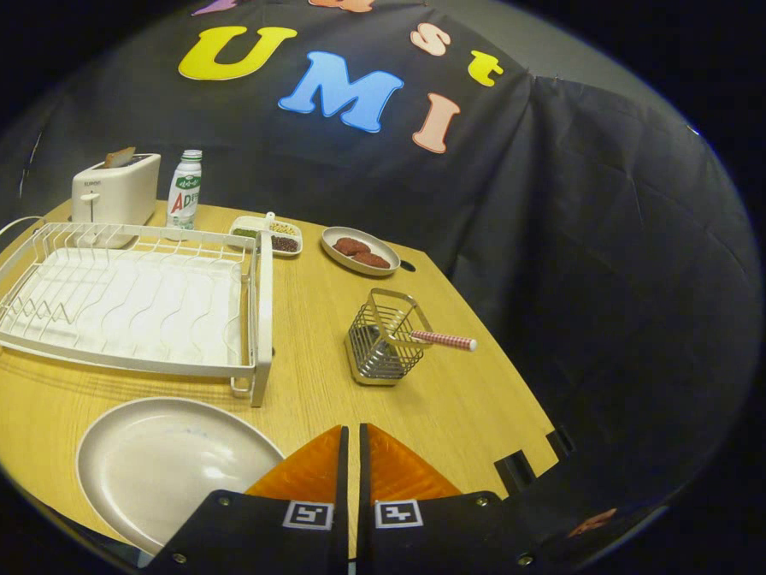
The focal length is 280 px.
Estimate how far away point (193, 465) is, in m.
0.174
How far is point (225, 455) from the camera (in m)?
0.193
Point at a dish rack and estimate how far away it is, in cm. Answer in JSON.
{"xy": [151, 306], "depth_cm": 28.2}
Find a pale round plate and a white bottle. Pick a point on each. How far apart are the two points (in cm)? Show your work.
Pale round plate: at (338, 232), depth ≈ 67.2 cm
White bottle: at (185, 176), depth ≈ 33.9 cm
Difference across the image ≈ 23.6 cm
Depth difference = 67.2 - 33.9 = 33.3 cm
Total distance = sqrt(difference across the image^2 + depth difference^2) = sqrt(23.6^2 + 33.3^2) = 40.8 cm
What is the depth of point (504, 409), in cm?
39.4
